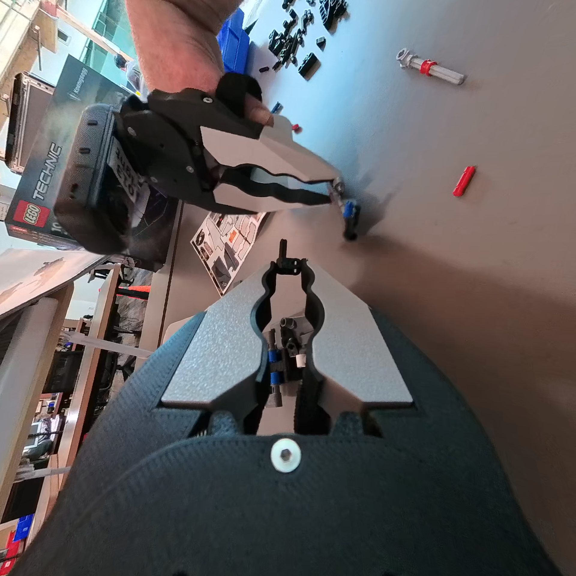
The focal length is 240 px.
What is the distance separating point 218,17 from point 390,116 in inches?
6.25

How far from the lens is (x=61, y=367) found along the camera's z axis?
2.712 m

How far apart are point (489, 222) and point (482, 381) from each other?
0.077 m

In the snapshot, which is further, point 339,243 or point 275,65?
point 275,65

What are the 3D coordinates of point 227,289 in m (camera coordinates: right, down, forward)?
(-0.077, 0.001, 0.311)

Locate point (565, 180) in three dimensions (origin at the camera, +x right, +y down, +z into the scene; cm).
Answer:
(11.9, -4.6, 10.4)

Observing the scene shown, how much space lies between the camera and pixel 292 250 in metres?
0.233

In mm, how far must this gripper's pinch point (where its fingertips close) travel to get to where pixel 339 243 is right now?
59

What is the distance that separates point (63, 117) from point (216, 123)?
563 millimetres

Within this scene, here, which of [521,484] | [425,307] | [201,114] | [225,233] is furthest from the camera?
[225,233]

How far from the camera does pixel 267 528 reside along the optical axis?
4.0cm

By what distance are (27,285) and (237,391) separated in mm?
387

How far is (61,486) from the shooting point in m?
1.149

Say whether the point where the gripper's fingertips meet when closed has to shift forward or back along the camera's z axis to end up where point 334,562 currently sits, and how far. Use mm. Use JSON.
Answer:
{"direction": "back", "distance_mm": 115}

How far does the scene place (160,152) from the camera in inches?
7.12

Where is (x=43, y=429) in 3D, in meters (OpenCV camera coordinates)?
(-2.680, 1.551, 2.644)

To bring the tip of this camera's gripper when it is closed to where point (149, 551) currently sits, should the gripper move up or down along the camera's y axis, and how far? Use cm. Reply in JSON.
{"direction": "down", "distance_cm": 5.7}

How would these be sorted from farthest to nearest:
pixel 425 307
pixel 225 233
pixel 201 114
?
pixel 225 233
pixel 201 114
pixel 425 307

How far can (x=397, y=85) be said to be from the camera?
0.181 meters

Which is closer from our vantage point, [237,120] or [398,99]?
[237,120]

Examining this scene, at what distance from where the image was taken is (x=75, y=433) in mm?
1258

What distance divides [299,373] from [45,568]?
0.155 metres

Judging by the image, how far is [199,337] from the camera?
8.2 cm

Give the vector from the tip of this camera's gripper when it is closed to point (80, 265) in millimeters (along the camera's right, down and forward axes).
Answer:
(-256, -12, 147)

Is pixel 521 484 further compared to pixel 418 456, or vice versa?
pixel 521 484

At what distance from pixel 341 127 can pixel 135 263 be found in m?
0.546

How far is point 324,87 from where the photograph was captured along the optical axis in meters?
0.251
